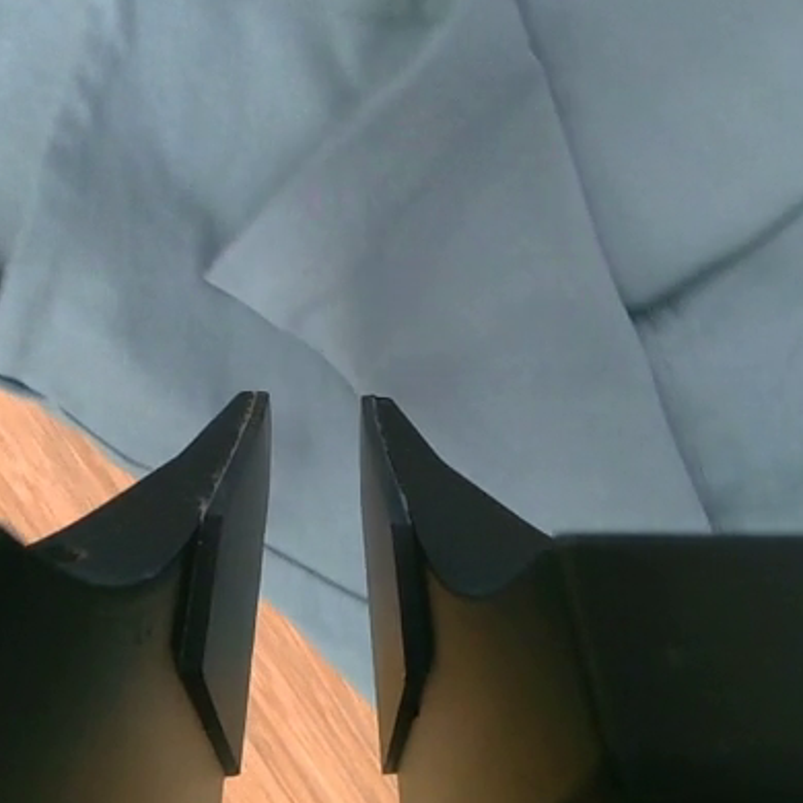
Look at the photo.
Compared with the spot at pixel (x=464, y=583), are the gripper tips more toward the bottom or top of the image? top
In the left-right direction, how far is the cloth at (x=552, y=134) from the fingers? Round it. right 6 cm
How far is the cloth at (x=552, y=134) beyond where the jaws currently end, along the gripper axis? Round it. 7 cm
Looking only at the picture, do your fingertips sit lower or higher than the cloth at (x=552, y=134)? lower
